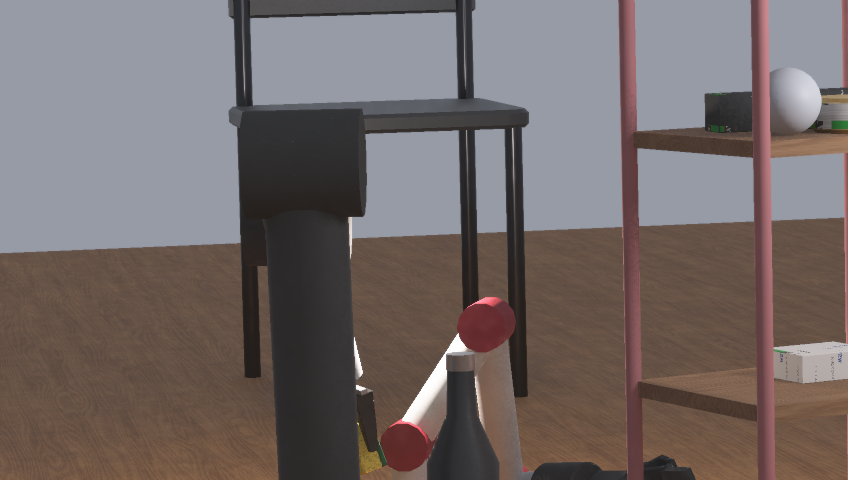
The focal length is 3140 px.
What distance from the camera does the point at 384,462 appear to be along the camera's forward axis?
3.581 meters

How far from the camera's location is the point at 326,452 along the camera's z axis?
3.135 meters

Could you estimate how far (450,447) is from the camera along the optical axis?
3.251 metres

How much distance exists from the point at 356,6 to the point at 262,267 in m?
1.896

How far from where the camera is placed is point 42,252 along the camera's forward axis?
24.962 feet

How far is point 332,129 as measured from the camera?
3042 millimetres

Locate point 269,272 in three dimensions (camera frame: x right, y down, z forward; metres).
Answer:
(-0.153, 0.032, 3.108)

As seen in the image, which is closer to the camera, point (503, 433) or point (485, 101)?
point (503, 433)

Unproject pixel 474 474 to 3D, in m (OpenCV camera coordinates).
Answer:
(0.052, 0.242, 3.243)

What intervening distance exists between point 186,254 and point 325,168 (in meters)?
4.464

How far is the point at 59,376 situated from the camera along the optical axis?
17.690 ft

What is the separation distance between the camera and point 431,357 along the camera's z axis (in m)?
5.517

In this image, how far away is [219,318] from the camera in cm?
617.2

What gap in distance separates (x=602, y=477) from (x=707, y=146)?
0.734 metres

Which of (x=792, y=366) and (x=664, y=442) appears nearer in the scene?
(x=792, y=366)

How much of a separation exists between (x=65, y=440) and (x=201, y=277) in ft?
7.435

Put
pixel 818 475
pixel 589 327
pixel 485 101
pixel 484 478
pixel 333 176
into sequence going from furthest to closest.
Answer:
pixel 589 327 > pixel 485 101 > pixel 818 475 > pixel 484 478 > pixel 333 176

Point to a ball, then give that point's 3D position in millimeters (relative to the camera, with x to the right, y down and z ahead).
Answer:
(792, 101), at (358, -135, 3052)
